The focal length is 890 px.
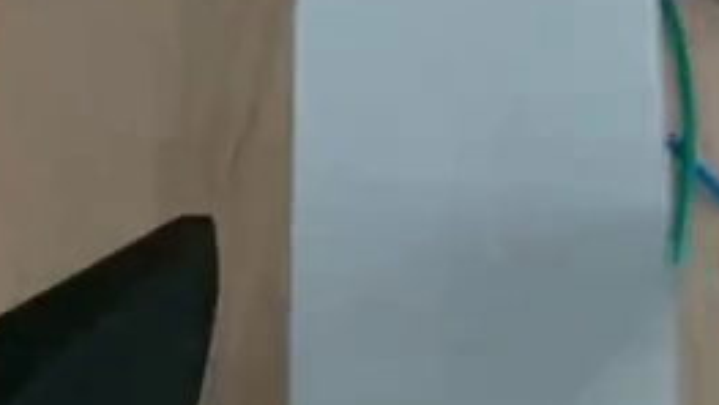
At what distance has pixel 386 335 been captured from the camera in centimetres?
11.1

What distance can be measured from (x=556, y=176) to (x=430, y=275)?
20 mm

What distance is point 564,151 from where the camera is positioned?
0.367ft

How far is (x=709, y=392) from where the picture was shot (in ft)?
0.496

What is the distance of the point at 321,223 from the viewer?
0.113 m

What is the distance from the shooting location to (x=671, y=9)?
0.531 feet

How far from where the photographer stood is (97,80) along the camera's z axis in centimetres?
16.8

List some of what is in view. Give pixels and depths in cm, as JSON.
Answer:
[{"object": "channel cover", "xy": [466, 23], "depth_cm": 11.5}]

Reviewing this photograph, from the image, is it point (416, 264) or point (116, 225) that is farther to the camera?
point (116, 225)

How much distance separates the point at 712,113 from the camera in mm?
158

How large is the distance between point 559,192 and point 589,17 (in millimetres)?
24

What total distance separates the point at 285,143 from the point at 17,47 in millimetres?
56

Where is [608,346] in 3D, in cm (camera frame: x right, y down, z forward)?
(3.0, 1.7, 10.9)

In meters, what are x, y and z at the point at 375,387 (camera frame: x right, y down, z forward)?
(0.002, 0.022, 0.110)

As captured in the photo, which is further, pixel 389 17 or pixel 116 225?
pixel 116 225

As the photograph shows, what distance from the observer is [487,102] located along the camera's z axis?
0.113 metres

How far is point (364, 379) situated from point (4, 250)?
0.279 ft

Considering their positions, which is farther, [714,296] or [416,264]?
[714,296]
